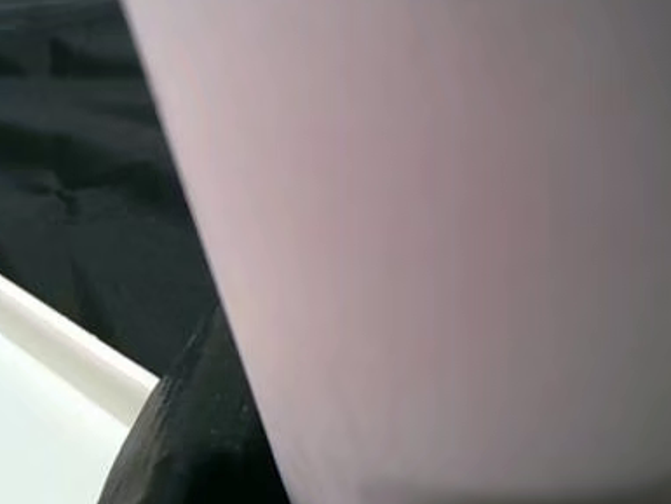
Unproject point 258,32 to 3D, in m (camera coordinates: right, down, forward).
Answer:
(-0.005, -0.014, 0.046)

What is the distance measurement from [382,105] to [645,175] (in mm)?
18

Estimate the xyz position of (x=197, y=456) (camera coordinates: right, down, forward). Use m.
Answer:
(-0.011, 0.016, 0.060)

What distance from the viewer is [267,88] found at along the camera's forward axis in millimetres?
48

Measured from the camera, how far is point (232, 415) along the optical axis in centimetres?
6.2

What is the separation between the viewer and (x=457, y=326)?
5.2 cm

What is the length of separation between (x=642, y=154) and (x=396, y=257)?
0.059ft

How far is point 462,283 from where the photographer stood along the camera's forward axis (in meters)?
0.050

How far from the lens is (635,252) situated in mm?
48

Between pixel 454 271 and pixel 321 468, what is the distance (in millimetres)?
20

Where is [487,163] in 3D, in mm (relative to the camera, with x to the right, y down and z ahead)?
(10, -6, 45)

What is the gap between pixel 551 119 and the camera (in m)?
0.043

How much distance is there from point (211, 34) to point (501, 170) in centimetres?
2.2

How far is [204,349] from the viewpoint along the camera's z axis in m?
0.069

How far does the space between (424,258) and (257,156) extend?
0.014 metres

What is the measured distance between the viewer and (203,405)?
2.49 inches

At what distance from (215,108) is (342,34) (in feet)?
0.045

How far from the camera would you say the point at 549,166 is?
0.044 m
